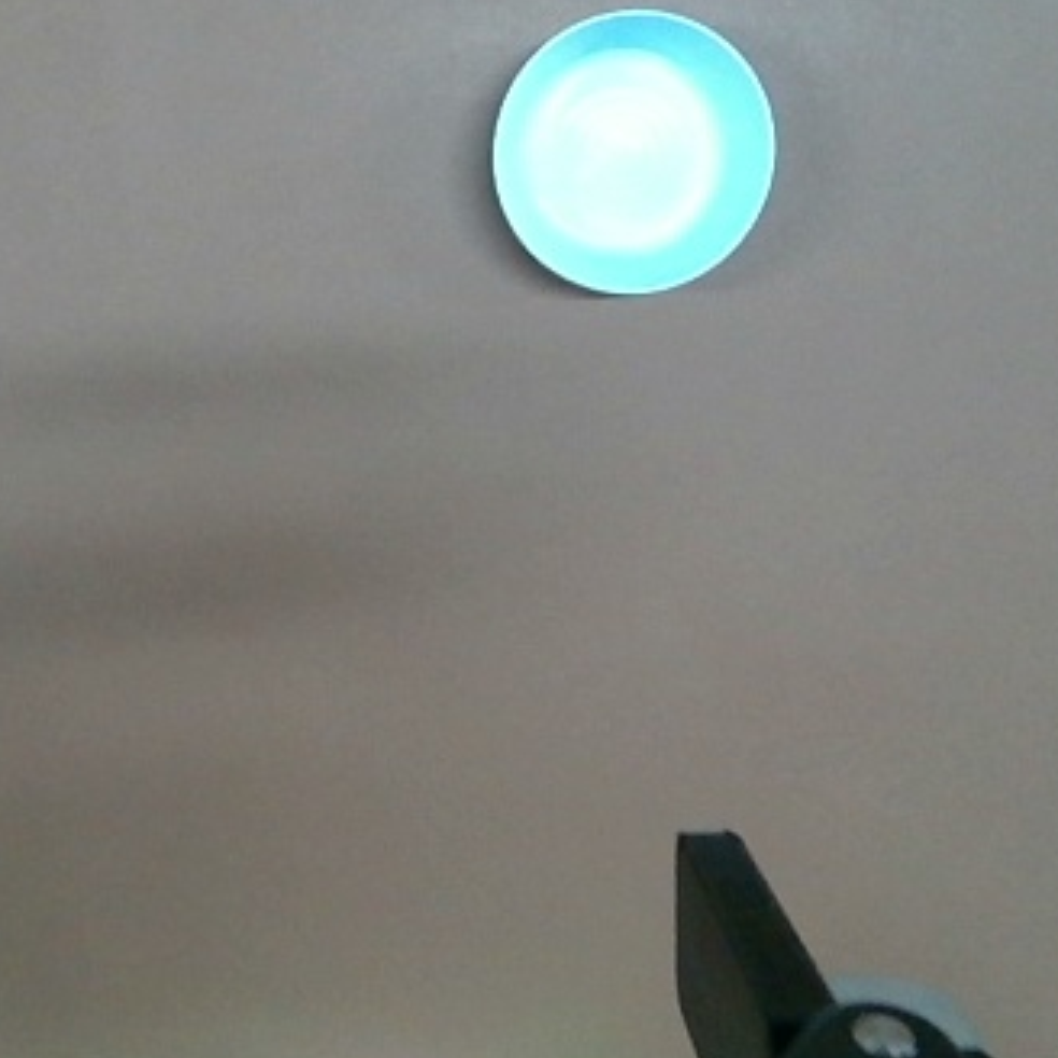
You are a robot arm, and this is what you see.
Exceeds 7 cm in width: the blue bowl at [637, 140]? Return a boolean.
true
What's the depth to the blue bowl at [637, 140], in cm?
57.3
